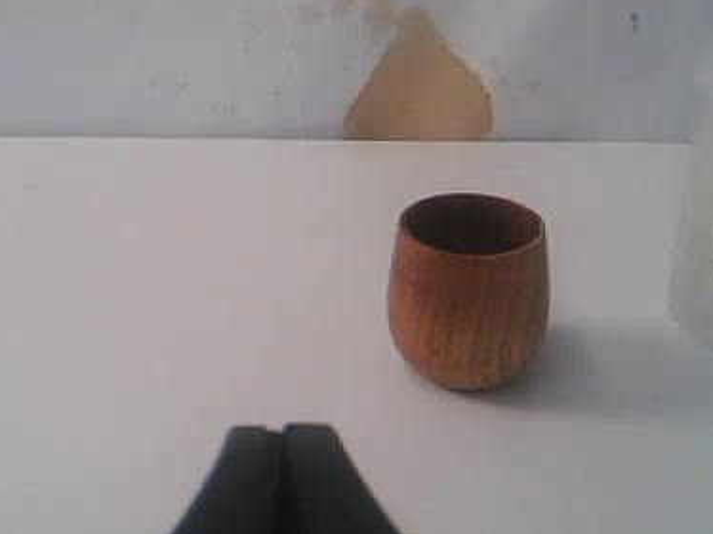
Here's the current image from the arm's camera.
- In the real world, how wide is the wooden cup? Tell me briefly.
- Around 2.8 in across.
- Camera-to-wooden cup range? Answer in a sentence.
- It's roughly 16.2 in from the lens.
